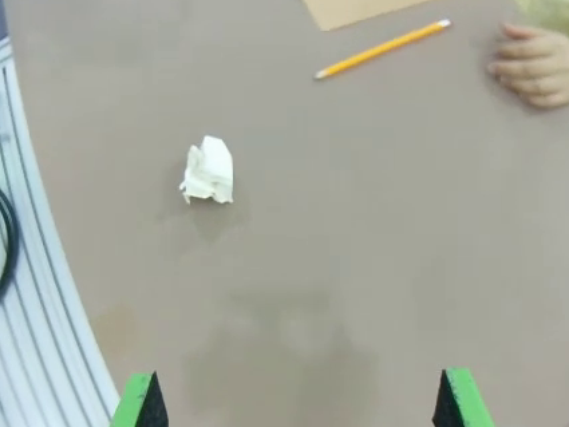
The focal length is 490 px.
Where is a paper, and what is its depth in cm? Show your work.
Pixel: (208, 180)
Opposite edges: (205, 137), (205, 198)
Apparent size = 198 - 137 = 61 px
Physical size ≈ 5.5 cm
Distance from the camera = focal length × physical size / apparent size = 490 × 5.5 / 61 = 44.2 cm
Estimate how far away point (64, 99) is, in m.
0.462
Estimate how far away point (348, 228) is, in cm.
45.3
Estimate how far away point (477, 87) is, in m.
0.494
